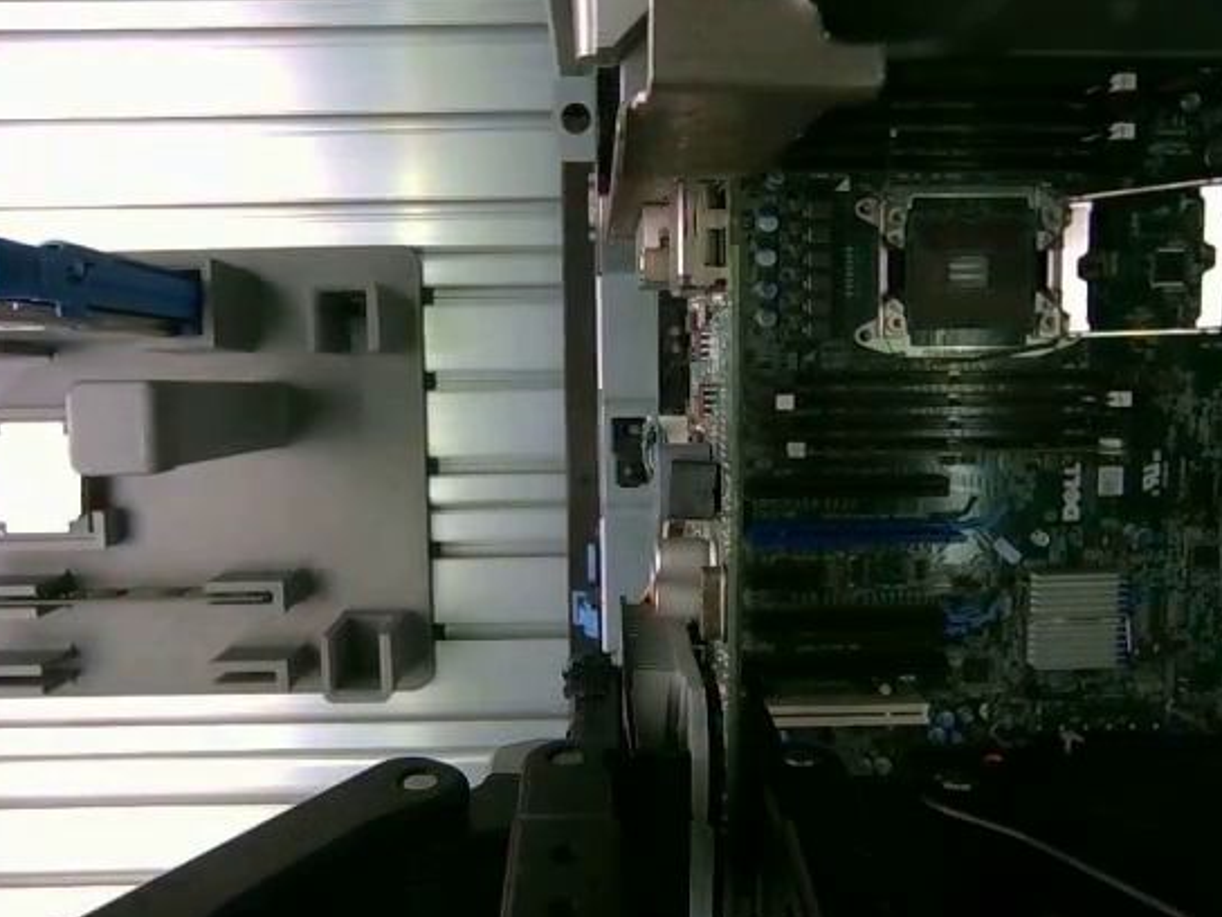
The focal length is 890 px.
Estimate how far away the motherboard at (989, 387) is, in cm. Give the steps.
Physical size ~ 26.2 cm
Edge pixels: (965, 170), (1028, 737)
Apparent size = sqrt((1028 - 965)**2 + (737 - 170)**2) = 570 px
Depth = focal length * physical size / apparent size = 890 * 26.2 / 570 = 40.9 cm
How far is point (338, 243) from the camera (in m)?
0.410
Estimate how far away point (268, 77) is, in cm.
40.5
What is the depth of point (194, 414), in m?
0.302
